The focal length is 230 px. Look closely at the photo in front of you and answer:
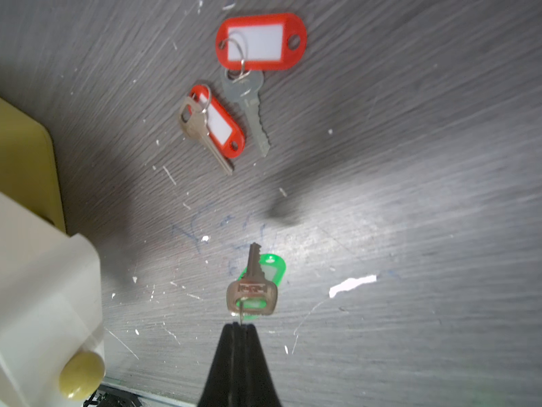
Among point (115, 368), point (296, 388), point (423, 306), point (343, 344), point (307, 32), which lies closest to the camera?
point (307, 32)

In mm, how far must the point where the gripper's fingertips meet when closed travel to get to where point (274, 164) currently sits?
89

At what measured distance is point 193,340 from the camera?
257 mm

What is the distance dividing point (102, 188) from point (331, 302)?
234 millimetres

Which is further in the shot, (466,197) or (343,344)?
(343,344)

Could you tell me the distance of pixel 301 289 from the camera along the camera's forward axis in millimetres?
172

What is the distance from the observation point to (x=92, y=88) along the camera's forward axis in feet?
0.559

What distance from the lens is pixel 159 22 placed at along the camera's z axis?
0.436 ft

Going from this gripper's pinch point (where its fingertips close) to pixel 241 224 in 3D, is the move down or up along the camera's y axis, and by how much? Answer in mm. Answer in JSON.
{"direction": "up", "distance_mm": 37}

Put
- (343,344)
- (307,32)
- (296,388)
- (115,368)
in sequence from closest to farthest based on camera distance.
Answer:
(307,32) < (343,344) < (296,388) < (115,368)

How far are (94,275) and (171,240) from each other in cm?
7.0

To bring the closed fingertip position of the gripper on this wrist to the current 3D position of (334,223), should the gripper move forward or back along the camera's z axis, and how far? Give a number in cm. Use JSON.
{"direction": "forward", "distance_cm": 4.9}

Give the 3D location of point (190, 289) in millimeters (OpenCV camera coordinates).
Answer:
(-82, 81, 223)

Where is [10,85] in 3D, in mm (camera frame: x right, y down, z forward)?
(-272, -115, 207)

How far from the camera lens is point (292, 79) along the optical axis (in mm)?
121

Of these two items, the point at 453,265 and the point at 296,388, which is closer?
the point at 453,265

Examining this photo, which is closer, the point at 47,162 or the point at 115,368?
the point at 47,162

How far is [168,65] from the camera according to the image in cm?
14.2

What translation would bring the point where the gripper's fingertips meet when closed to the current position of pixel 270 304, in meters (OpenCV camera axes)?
(0.010, -0.007, 0.013)

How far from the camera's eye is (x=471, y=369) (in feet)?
0.490

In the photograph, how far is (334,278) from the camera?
15.9cm

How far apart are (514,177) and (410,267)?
0.189 feet

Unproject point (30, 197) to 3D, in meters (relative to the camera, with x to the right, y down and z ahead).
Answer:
(-0.262, -0.006, 0.219)

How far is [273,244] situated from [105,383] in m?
0.599

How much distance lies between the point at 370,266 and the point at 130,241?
22.9 centimetres

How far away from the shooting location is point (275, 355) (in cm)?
21.3

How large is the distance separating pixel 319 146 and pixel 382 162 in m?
0.032
